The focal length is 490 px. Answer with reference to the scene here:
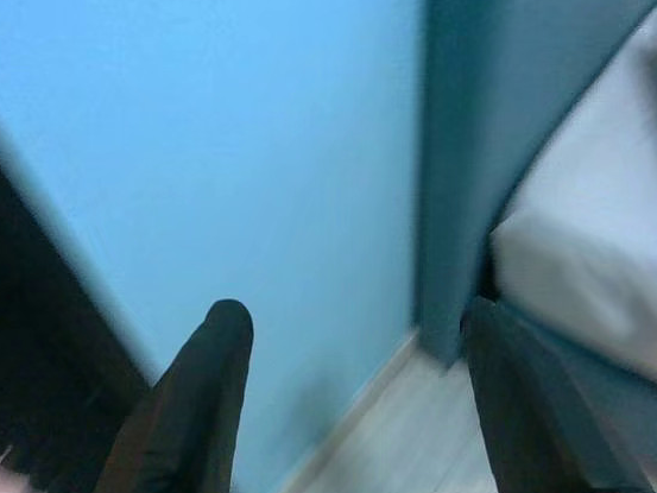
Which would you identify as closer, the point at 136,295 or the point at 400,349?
the point at 136,295

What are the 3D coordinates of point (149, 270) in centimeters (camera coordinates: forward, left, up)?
(35.3, 13.3, -1.7)

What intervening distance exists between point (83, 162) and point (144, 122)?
4.4 centimetres

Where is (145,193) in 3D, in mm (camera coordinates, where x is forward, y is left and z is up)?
(324, 125, 37)

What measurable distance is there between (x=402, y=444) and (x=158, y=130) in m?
0.69

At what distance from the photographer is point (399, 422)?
2.738ft

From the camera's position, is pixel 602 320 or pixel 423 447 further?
pixel 423 447

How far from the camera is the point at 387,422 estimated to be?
0.83 m

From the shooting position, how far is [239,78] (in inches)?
13.37

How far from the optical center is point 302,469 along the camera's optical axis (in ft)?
2.37

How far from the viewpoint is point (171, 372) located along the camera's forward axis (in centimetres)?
8.5

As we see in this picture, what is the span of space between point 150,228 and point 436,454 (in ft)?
2.15

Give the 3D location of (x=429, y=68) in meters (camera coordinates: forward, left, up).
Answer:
(0.504, -0.106, 0.187)

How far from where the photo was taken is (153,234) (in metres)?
0.34

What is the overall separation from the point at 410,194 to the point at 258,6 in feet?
1.07

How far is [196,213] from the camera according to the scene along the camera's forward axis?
1.187 feet

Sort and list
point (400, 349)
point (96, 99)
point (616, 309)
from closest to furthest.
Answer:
point (96, 99) → point (616, 309) → point (400, 349)

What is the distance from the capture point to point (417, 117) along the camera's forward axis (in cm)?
53.4

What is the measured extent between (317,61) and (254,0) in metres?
0.08

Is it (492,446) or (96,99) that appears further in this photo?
(96,99)

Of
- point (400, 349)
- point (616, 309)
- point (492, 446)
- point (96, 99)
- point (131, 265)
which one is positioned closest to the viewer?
point (492, 446)

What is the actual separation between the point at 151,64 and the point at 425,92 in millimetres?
323

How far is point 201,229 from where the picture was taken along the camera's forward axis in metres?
0.37
